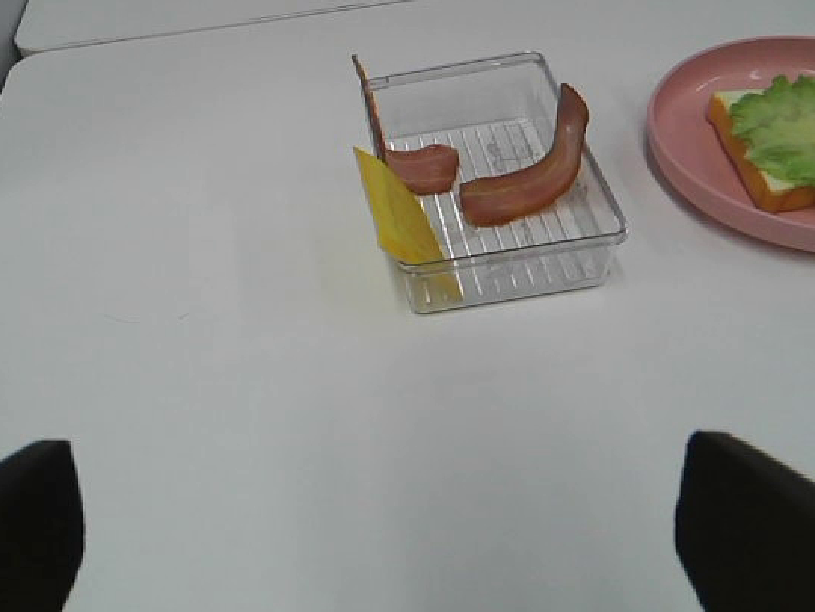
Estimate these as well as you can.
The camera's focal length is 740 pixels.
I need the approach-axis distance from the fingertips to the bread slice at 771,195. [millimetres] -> 348 mm.
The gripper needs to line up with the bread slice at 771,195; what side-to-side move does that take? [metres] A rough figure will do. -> Right: 0.25 m.
